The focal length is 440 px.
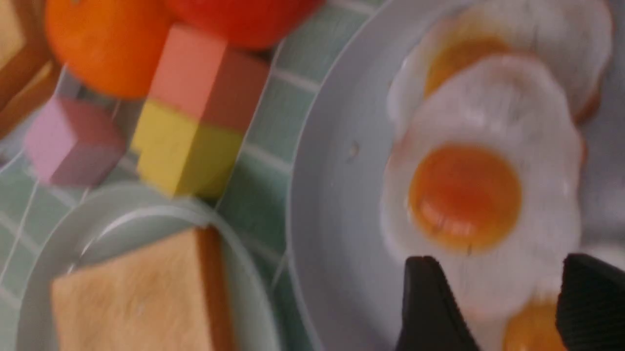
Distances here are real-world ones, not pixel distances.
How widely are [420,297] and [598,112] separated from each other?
0.122m

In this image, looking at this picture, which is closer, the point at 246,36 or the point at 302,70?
the point at 246,36

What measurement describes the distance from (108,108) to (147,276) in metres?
0.116

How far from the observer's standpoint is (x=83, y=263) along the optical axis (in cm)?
27.1

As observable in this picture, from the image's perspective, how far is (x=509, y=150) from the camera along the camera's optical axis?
5.94 inches

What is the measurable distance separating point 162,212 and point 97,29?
97 mm

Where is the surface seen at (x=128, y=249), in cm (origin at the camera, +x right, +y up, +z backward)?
(-11.1, -3.8, -25.4)

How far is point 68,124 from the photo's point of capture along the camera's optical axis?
0.814ft

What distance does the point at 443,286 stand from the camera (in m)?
0.098

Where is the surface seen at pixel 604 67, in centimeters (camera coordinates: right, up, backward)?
(10.3, 4.2, -16.2)

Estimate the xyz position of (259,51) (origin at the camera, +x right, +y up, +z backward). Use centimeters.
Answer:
(-3.4, 7.1, -23.7)

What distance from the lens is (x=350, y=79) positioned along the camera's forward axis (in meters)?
0.207

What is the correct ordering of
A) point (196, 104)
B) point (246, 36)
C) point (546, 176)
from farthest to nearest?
point (196, 104), point (246, 36), point (546, 176)

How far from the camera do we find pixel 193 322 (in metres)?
0.209

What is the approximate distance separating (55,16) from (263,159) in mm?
121

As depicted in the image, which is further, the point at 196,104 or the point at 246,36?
the point at 196,104

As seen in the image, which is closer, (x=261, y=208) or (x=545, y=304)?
(x=545, y=304)

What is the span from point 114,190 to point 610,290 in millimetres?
233

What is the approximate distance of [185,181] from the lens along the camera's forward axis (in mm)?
217

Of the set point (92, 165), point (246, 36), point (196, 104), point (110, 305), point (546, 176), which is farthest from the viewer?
point (92, 165)

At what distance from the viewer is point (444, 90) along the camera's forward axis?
162 mm

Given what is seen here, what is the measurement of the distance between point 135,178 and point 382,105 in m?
0.155

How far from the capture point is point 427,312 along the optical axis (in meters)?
0.090
